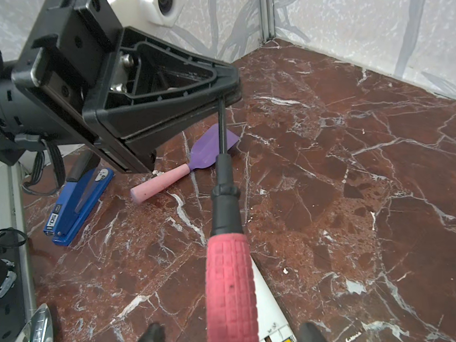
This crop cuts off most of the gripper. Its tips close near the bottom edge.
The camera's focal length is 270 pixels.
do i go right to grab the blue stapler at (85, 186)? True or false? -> false
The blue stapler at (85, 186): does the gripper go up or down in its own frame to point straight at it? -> down
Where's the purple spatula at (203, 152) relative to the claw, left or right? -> left
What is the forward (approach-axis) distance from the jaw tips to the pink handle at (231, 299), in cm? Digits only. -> 1.5
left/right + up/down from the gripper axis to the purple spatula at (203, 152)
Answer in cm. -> 3.7 left, then 9.2 down
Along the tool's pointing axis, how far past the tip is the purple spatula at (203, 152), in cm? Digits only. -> 39.2
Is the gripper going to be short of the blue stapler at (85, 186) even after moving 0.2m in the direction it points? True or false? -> true
